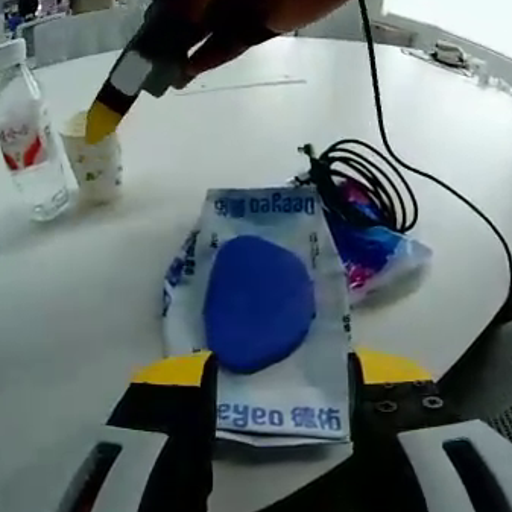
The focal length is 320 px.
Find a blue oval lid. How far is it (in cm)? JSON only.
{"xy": [260, 303], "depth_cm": 21.0}
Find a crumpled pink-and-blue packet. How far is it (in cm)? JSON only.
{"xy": [383, 256], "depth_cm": 23.5}
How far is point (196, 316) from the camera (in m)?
0.201
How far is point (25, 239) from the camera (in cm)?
23.1
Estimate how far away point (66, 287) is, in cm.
20.4
